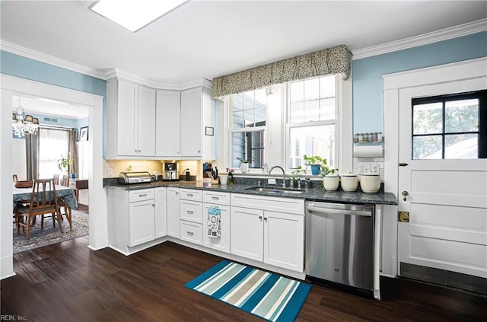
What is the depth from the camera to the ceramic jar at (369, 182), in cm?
246.1
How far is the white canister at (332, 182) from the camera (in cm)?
269.7
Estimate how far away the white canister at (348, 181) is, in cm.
259.4
